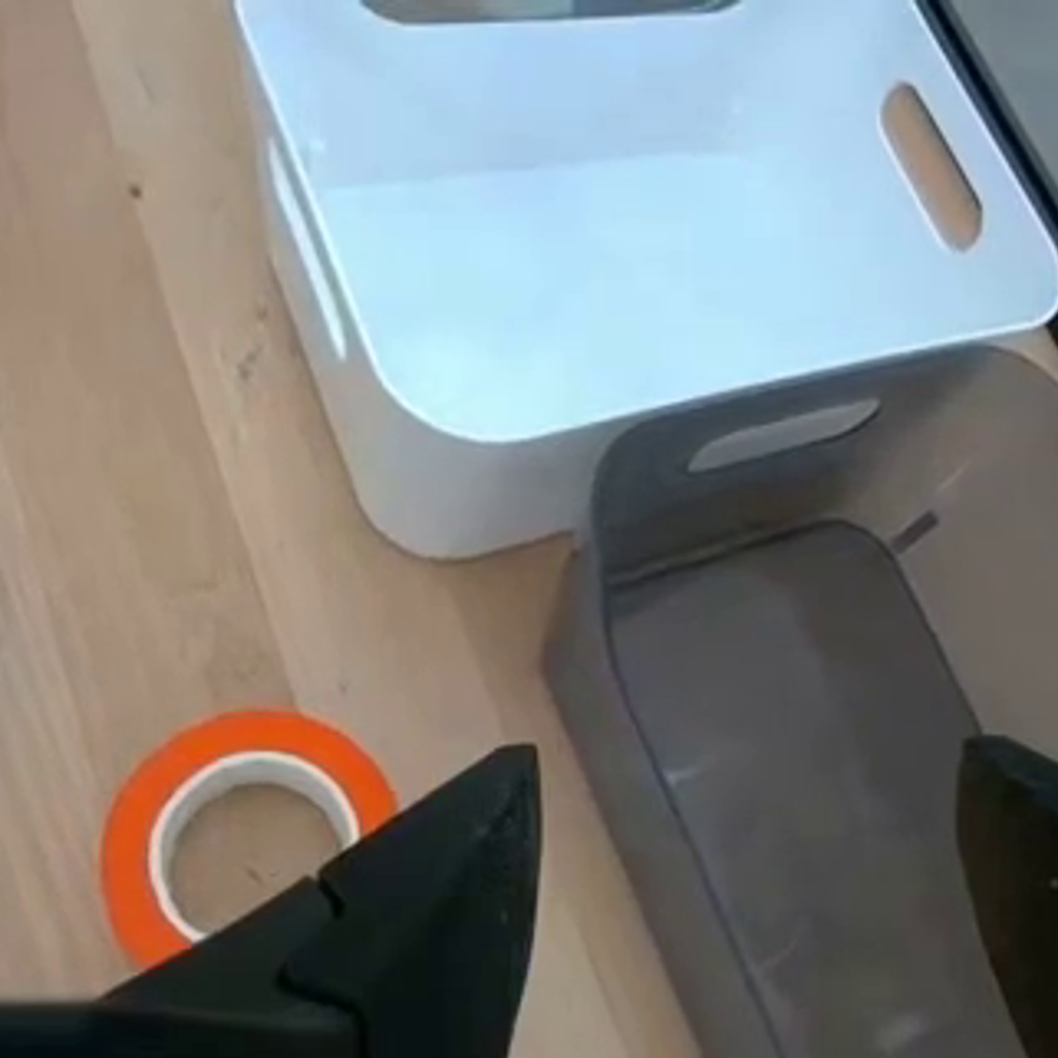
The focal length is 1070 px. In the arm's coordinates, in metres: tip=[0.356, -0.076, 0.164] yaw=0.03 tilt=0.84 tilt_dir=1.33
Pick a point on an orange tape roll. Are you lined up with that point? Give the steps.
Orange tape roll: at (245, 819)
Spot straight below the gripper: (481, 962)
Error right in the picture ≈ -0.058 m
Error up in the picture ≈ 0.029 m
Picture right, in the arm's axes = (cos(yaw), sin(yaw)) = (cos(0.03), sin(0.03)) = (1.000, 0.030)
Picture up, in the arm's axes = (-sin(yaw), cos(yaw)) = (-0.030, 1.000)
Move = error right × picture right + error up × picture up = -0.058 × (1.000, 0.030) + 0.029 × (-0.030, 1.000) = (-0.059, 0.027) m
New position = tip + move = (0.356, -0.076) + (-0.059, 0.027) = (0.297, -0.049) m
Length of the move = √((-0.059)² + 0.027²) = 0.065 m
Lined up (within 0.02 m)? 0.065 ≥ 0.02, so no
